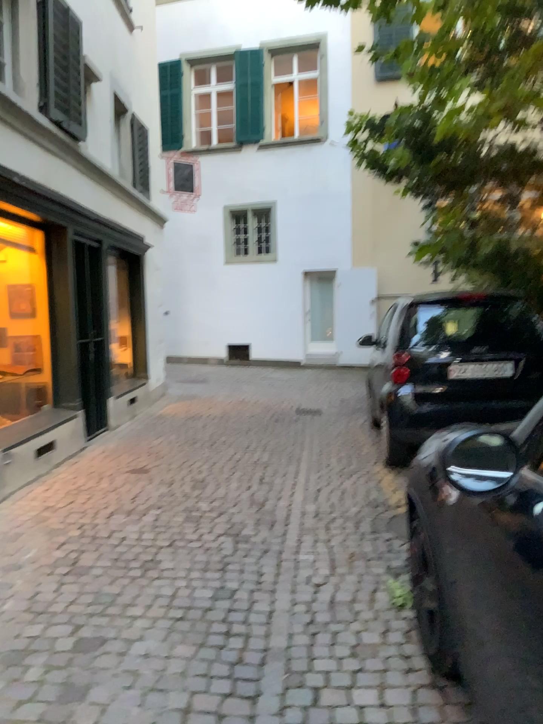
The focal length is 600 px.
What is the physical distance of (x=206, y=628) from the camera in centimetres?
257

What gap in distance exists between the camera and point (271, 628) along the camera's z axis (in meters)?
2.57

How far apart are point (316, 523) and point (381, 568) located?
0.76 meters

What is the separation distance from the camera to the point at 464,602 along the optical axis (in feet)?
6.10

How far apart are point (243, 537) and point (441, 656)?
151cm

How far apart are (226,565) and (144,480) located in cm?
171

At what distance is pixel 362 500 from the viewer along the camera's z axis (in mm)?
4207

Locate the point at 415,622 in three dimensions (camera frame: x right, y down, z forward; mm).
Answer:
(611, 1127, 2529)

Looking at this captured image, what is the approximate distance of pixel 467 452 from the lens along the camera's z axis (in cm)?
143

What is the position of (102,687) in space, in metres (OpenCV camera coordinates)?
(-0.61, 1.20, 2.17)

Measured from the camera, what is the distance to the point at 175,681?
2211 millimetres

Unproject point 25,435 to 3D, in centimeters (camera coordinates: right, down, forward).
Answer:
(-192, 64, 471)

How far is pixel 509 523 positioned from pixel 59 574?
8.06ft

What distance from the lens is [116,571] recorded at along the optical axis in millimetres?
3098

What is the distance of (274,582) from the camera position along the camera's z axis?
117 inches

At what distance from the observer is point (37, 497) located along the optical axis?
4.22 metres
